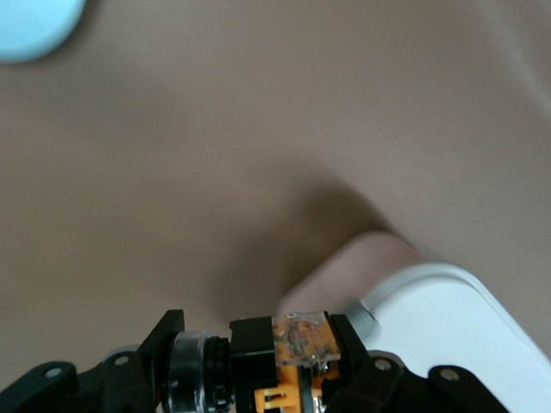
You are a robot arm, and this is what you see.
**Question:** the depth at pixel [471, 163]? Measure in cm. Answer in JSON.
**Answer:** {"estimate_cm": 40.5}

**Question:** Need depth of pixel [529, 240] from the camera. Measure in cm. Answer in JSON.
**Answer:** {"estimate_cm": 44.9}

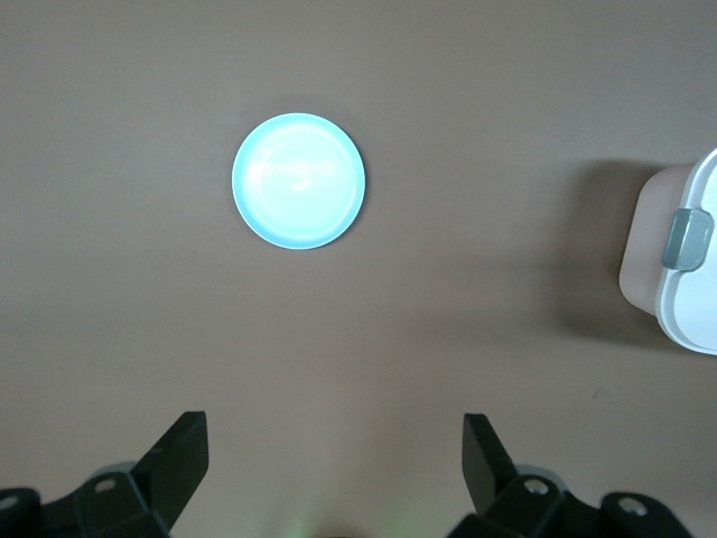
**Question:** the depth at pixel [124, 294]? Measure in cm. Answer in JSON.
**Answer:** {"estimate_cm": 65.0}

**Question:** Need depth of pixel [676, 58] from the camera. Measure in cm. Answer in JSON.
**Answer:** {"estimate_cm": 57.2}

